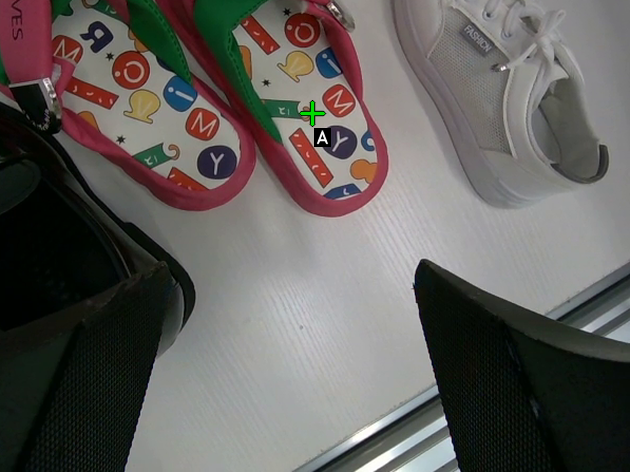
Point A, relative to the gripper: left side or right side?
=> Right!
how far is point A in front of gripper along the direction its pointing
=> Point A is 6.6 inches ahead.
